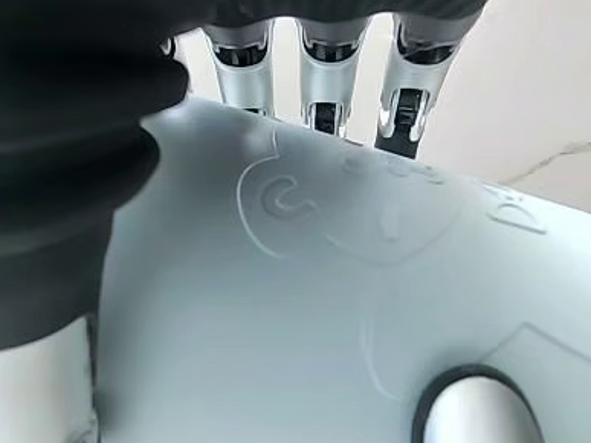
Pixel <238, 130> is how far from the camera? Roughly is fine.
10 cm.

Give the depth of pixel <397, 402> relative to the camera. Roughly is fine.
9 cm.

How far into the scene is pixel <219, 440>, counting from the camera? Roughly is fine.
9 cm.

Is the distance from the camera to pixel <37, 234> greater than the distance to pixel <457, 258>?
Nope.

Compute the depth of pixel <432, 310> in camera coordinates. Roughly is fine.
9 cm.

